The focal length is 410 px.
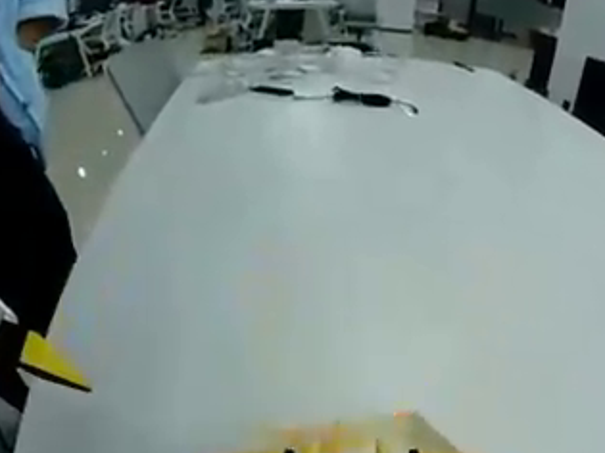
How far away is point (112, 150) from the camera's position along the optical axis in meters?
2.83

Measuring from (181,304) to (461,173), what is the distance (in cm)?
49.3

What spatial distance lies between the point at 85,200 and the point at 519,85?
2.35m

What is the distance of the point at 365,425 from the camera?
0.27 m

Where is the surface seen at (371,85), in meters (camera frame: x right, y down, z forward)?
(0.179, -0.391, 1.060)

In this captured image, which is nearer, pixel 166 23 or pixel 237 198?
pixel 237 198

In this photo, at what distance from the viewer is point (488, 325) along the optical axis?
371 millimetres

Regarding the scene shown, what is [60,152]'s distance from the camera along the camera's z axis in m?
2.90

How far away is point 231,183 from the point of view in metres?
0.61

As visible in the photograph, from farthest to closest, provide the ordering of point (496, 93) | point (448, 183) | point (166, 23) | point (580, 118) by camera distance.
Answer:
point (166, 23) → point (580, 118) → point (496, 93) → point (448, 183)

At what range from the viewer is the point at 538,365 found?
325mm

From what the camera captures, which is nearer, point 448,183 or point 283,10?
point 448,183

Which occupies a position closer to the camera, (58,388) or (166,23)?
(58,388)

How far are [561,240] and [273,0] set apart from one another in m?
5.37

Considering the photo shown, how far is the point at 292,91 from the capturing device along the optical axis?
97.5 cm

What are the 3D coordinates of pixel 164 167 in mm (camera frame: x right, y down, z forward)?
(-235, -102, 660)

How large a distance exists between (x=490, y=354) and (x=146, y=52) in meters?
1.08

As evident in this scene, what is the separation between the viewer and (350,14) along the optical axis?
5270 millimetres

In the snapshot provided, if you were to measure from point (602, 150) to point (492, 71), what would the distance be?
0.77 metres

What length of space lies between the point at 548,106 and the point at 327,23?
14.069ft

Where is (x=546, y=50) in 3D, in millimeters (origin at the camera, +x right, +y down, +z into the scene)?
(1937, -1534, 2702)

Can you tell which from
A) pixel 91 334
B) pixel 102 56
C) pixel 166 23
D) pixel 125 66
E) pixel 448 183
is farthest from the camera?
pixel 166 23

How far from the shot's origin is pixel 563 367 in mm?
319
